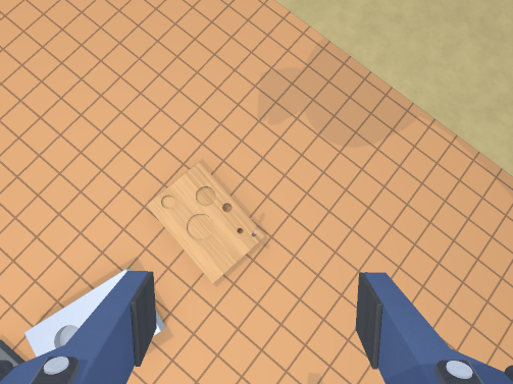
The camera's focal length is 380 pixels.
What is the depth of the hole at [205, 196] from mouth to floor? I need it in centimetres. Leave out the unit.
0.5
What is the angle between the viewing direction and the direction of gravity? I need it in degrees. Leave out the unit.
12
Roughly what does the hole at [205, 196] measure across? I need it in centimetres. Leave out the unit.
2.1
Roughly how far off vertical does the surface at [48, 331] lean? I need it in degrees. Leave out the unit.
90
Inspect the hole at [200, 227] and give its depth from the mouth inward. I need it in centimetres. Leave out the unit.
0.4
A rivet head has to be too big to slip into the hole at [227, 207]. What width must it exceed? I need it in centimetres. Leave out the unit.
1.0
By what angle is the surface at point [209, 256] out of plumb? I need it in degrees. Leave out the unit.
90
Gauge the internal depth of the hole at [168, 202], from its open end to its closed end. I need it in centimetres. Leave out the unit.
0.4
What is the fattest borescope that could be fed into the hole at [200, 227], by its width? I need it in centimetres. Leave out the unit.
2.8
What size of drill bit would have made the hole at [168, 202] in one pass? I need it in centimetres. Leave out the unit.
1.5
